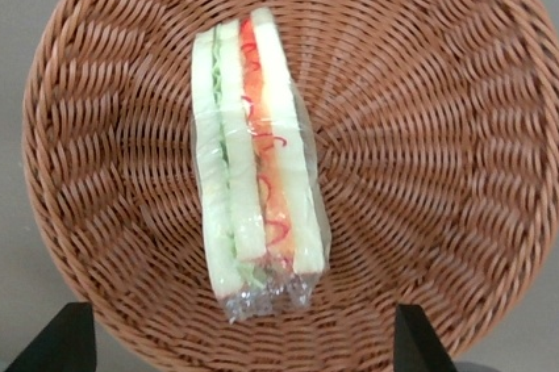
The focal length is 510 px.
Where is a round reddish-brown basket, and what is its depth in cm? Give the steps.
Location: (421, 44)
Edges: (55, 259), (542, 6)
Size in pixels = √((542 - 55)² + (259 - 6)²) = 549 px
Physical size ≈ 29.1 cm
Depth = focal length × physical size / size in pixels = 510 × 29.1 / 549 = 27.0 cm
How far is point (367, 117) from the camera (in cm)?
30.3
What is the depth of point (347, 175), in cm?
31.2
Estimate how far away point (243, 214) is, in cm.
21.3
